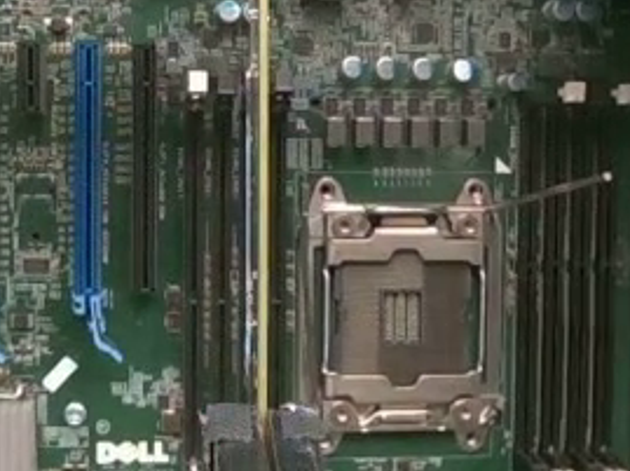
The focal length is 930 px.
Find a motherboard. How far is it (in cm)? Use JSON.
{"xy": [209, 167], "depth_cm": 33.8}
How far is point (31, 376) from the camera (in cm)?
33.8
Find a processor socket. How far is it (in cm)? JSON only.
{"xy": [401, 280], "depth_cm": 34.2}
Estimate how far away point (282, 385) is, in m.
0.342
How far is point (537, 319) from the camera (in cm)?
34.7
